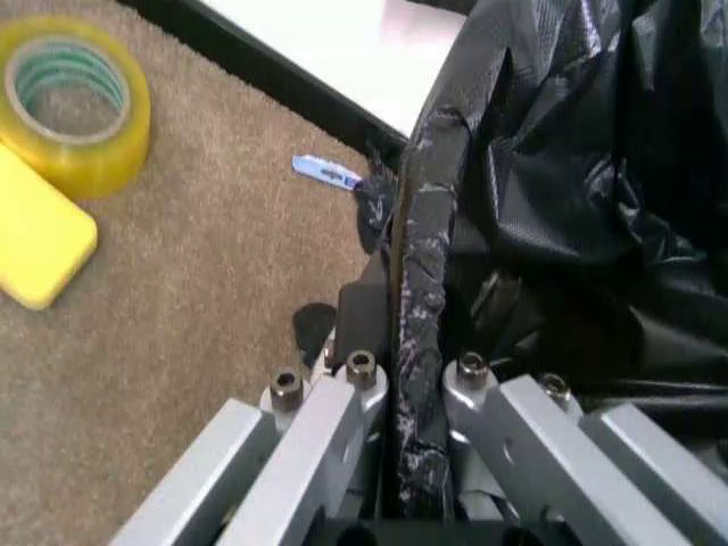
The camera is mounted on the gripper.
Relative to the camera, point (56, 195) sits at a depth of 311mm.
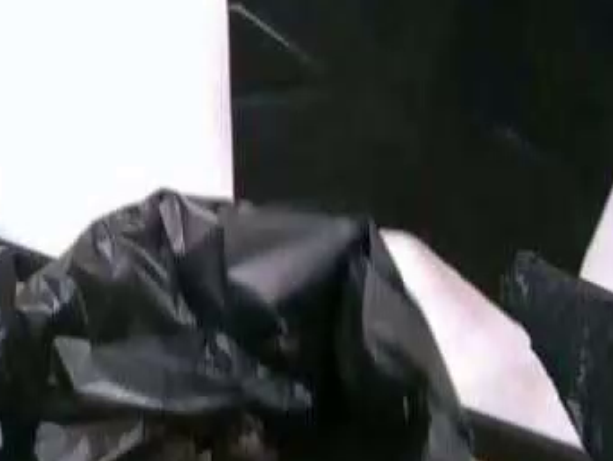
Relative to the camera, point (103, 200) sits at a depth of 655mm.
